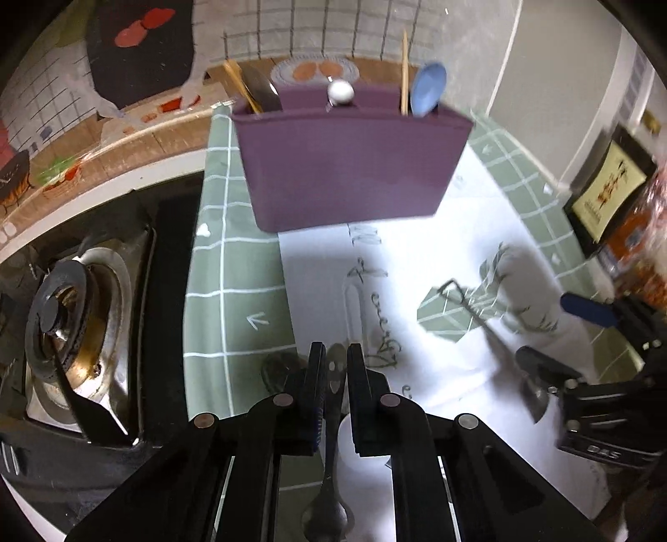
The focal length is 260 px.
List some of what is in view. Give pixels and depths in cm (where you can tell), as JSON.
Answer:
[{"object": "purple utensil holder", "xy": [350, 167], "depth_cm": 17.5}, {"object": "gas stove", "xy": [71, 334]}, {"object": "metal spoon", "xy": [334, 438], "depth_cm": 13.7}, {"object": "green-checked cloth", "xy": [234, 271], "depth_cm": 18.9}]

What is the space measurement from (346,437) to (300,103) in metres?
0.260

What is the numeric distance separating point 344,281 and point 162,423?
0.565 feet

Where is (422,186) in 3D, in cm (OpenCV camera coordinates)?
(7.8, -8.4, 20.5)

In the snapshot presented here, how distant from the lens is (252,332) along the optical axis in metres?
0.168

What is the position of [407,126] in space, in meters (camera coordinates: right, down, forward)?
(0.051, -0.109, 0.151)

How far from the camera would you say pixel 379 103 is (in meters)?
0.196

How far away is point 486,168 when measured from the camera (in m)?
0.303

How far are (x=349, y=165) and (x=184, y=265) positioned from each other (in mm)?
155

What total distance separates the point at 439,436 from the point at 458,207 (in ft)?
0.858

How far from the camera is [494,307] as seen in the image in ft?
0.636

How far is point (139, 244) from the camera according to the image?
0.187 metres

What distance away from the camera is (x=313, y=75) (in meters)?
0.257

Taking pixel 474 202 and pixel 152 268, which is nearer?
pixel 152 268

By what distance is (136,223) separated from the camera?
0.180m

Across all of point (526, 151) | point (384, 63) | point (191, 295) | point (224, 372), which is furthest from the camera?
point (526, 151)

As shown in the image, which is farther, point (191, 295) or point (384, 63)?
point (384, 63)

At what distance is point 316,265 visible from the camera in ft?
0.667
